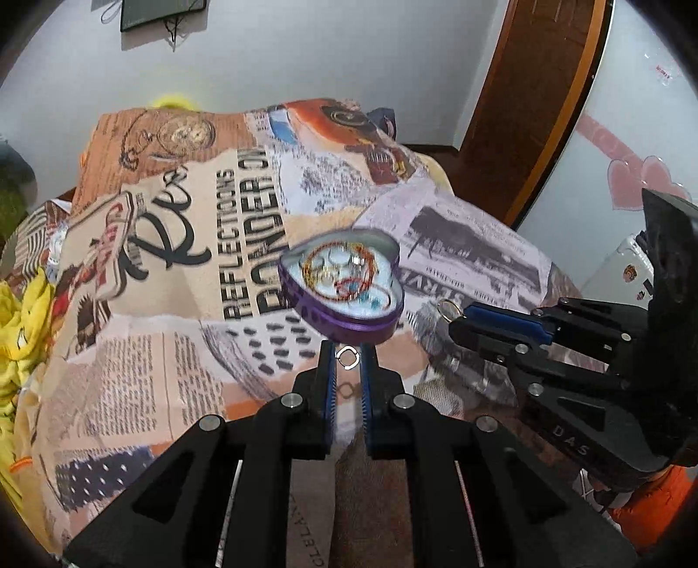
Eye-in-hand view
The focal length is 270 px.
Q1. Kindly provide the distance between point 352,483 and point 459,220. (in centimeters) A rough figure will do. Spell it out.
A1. thirty centimetres

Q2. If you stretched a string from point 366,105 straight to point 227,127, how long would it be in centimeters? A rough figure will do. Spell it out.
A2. one hundred nineteen centimetres

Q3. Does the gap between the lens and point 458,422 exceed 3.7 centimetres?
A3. yes

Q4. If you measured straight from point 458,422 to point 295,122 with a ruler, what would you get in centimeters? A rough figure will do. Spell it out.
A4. seventy centimetres

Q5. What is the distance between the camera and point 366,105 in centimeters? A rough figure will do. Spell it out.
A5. one hundred thirty-eight centimetres

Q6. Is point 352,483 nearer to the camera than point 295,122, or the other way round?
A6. point 352,483

